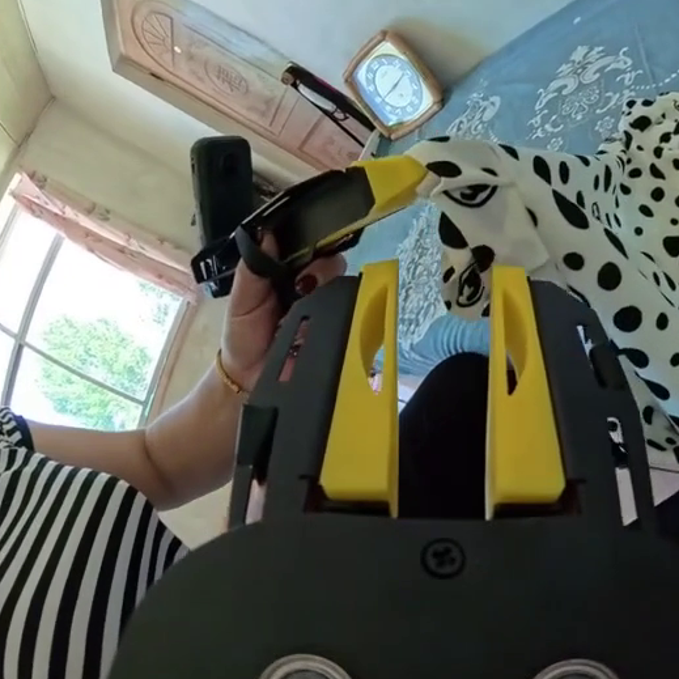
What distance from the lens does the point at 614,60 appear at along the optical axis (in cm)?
36.1

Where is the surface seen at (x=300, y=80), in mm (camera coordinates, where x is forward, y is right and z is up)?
(1227, -211, 992)

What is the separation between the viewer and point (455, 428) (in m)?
0.41

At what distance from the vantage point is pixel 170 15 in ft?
3.74

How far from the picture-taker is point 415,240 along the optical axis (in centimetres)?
77.3

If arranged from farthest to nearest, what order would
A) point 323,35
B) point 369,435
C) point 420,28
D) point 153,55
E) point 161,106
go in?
point 161,106
point 153,55
point 323,35
point 420,28
point 369,435

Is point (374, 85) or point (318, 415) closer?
point (318, 415)

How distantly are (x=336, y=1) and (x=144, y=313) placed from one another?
2.68 meters

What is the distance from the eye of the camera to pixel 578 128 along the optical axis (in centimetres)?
41.2

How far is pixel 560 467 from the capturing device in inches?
2.32

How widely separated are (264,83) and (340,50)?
0.56 m

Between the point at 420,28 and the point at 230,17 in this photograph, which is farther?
the point at 230,17

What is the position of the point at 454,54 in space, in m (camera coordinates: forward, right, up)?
(0.832, 0.299, 0.841)

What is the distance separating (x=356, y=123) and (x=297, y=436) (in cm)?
154.1

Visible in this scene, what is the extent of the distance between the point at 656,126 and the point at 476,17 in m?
0.74

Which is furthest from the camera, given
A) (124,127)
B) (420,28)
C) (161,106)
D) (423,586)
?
(124,127)

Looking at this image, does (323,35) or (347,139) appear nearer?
(323,35)

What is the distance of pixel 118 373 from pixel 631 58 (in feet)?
11.51

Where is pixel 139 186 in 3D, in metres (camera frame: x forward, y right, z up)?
(2.603, -1.657, 1.106)

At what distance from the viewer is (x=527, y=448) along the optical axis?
64 millimetres

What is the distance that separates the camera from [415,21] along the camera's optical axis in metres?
0.78

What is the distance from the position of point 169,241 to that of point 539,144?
281.8 centimetres

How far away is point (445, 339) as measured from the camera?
55.3 cm
